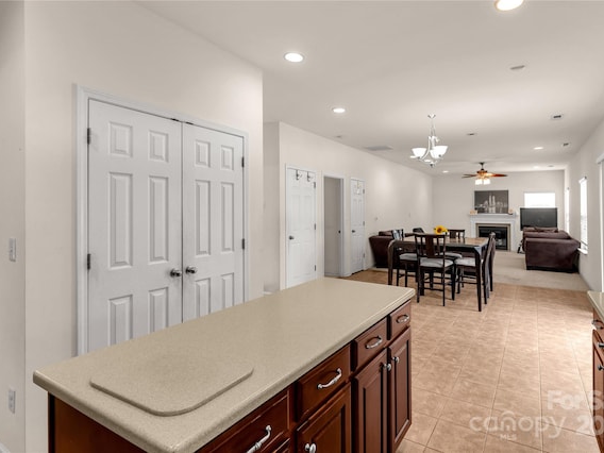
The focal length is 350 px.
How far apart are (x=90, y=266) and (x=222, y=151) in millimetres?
1302

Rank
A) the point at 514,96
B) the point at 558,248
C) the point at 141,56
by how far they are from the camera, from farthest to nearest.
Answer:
the point at 558,248 → the point at 514,96 → the point at 141,56

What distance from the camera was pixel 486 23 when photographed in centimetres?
247

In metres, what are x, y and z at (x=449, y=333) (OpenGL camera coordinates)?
(1.61, -1.17, -3.80)

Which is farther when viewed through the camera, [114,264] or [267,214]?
[267,214]

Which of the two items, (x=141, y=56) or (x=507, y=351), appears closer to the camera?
(x=141, y=56)

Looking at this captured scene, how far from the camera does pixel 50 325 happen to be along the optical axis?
195 cm

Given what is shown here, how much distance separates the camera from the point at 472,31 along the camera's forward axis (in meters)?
2.58

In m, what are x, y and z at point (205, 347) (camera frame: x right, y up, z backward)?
(-0.33, -0.42, -1.25)

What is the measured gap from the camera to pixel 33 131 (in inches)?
74.0

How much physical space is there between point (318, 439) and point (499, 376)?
2308 millimetres

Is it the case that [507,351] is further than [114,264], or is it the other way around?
[507,351]

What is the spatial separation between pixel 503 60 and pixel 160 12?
9.19ft

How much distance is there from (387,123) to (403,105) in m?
0.90

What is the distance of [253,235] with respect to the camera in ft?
10.6

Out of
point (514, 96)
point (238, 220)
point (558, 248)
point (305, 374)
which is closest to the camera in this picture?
point (305, 374)

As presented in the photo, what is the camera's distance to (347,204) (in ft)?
22.9

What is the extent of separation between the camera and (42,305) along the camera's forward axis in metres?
1.92

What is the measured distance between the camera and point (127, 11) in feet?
7.53

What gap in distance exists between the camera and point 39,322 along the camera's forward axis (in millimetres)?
1911

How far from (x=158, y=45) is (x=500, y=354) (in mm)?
3816

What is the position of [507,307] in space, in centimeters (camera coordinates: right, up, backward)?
(285, -112, -477)

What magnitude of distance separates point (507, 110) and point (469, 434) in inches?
159
